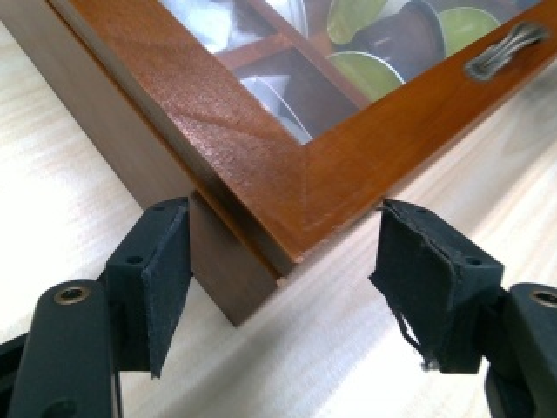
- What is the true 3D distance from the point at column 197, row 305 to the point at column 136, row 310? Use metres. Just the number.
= 0.061
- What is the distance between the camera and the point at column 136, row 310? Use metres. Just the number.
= 0.071
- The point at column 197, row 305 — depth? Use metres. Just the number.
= 0.130
